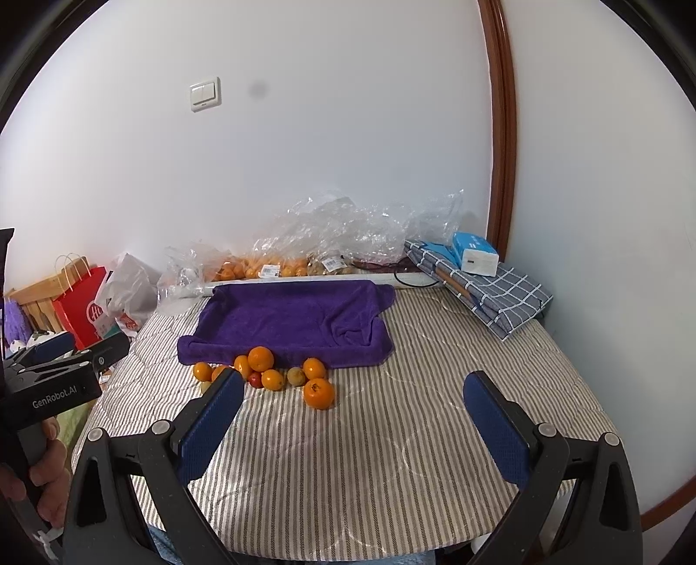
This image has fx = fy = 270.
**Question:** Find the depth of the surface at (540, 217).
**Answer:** 20.8 inches

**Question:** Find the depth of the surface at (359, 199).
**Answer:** 26.7 inches

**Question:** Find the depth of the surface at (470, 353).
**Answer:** 16.6 inches

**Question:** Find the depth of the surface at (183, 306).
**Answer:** 22.6 inches

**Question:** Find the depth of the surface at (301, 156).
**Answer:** 24.0 inches

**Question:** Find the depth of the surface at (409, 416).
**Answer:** 12.9 inches

